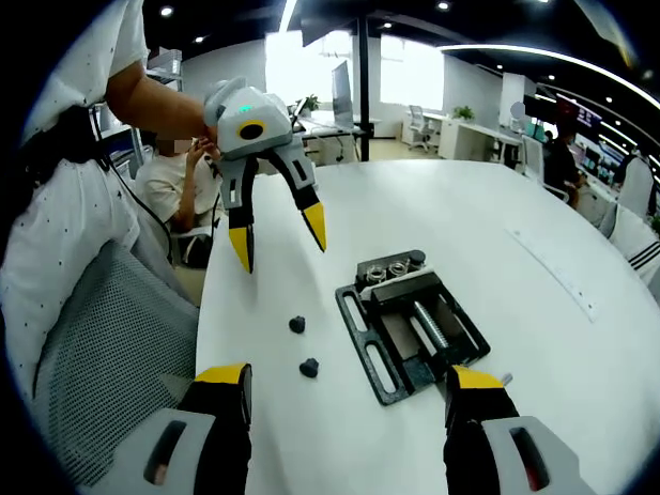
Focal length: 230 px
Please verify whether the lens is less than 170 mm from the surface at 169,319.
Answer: no
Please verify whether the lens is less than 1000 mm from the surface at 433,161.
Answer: yes
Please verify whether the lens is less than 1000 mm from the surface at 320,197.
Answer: yes
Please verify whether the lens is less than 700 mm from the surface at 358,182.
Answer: yes
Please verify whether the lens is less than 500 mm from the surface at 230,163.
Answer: yes
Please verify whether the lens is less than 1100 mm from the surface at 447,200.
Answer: yes
